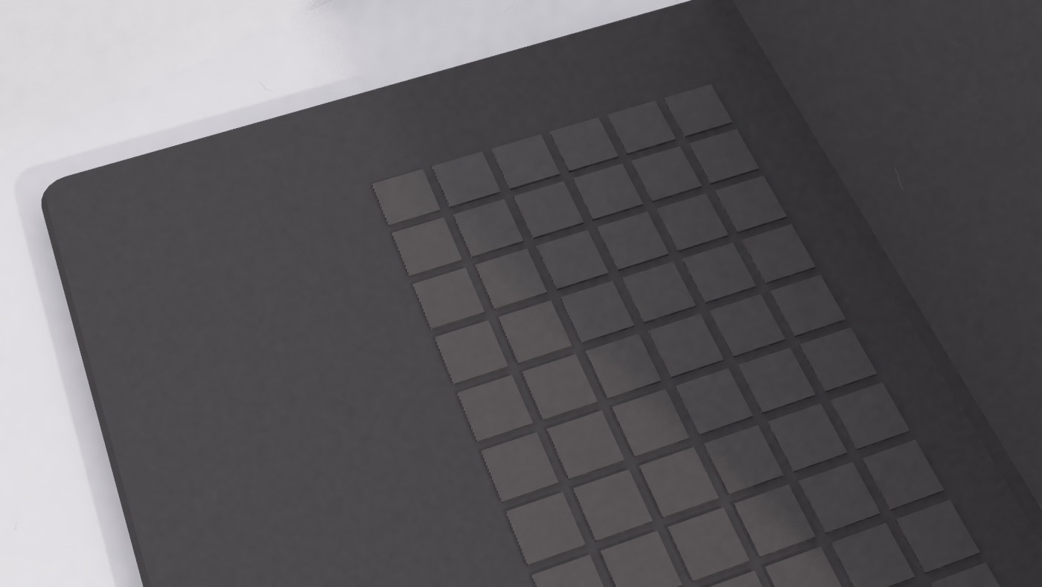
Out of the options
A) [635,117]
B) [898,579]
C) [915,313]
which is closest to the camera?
[898,579]

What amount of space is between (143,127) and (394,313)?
113 mm

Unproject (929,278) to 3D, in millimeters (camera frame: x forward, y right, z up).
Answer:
(436, 112, 4)

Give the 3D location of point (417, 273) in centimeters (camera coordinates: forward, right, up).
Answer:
(45.9, -3.0, 0.6)

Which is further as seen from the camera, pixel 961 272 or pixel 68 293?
pixel 68 293

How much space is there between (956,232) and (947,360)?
1.57 inches

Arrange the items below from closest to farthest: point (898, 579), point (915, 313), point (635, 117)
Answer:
point (898, 579), point (915, 313), point (635, 117)

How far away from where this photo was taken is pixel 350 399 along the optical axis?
0.44 metres

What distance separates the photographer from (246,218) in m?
0.47

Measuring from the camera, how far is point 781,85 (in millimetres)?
491

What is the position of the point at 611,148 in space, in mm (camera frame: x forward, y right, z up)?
(484, 27, 44)

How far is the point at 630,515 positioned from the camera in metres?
0.42

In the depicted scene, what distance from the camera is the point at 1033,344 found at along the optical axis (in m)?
0.40

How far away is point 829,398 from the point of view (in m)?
0.44

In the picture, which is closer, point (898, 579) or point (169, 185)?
point (898, 579)

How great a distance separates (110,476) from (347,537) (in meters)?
0.07

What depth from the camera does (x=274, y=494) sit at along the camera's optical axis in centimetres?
42.2

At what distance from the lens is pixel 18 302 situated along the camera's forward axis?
0.47m

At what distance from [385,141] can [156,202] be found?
71mm

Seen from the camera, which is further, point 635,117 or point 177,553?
point 635,117

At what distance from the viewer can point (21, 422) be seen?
446 mm

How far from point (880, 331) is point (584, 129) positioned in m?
0.11

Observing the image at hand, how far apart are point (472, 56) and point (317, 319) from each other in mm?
117
